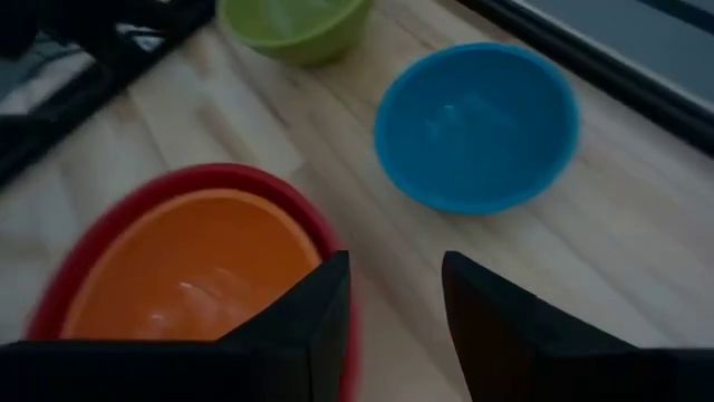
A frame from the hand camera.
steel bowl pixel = Not in view
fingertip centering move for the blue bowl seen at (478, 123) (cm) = right: 10.3, up: 0.6
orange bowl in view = Yes
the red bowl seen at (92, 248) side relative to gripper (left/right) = left
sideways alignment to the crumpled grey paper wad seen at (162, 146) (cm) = Not in view
